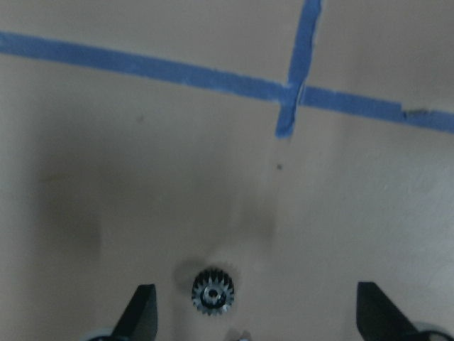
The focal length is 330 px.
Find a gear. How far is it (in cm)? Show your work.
Location: (213, 293)
Opposite edges: (192, 291), (233, 291)
Apparent size = 233 - 192 = 41 px
Real size ≈ 2.1 cm
Depth = focal length × real size / apparent size = 330 × 2.1 / 41 = 16.9 cm
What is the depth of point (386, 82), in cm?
16.2
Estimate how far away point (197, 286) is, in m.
0.170
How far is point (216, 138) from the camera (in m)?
0.164
